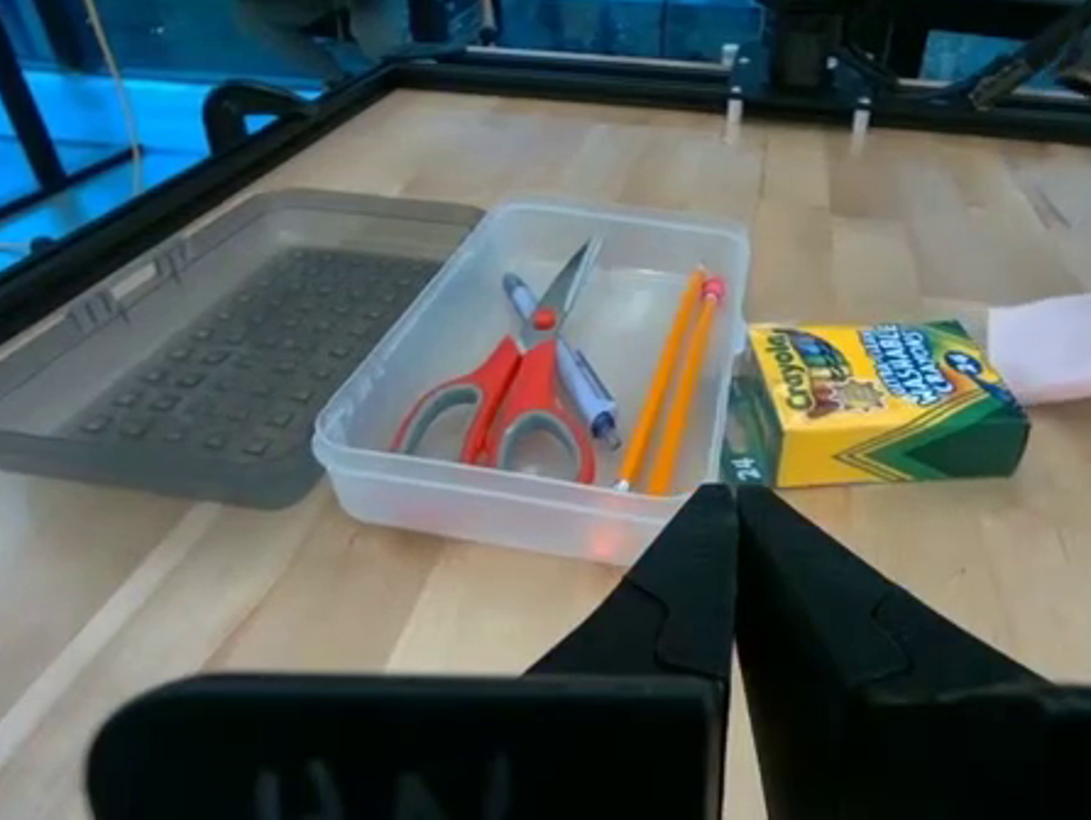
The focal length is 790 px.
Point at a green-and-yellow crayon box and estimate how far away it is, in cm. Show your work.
Pixel: (867, 405)
Opposite edges: (730, 407), (1014, 400)
Size in pixels = sqrt((1014 - 730)^2 + (407 - 400)^2) = 284 px
Physical size ≈ 11.1 cm
Distance from the camera = focal length * physical size / size in pixels = 790 * 11.1 / 284 = 30.9 cm
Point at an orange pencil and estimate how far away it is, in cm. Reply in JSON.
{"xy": [661, 476], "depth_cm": 28.9}
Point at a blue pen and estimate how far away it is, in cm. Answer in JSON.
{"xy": [585, 387], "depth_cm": 31.8}
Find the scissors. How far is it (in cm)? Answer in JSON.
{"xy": [510, 387], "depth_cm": 32.3}
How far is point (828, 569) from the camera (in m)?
0.08
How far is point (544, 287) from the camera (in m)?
0.42
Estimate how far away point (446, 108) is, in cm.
69.3
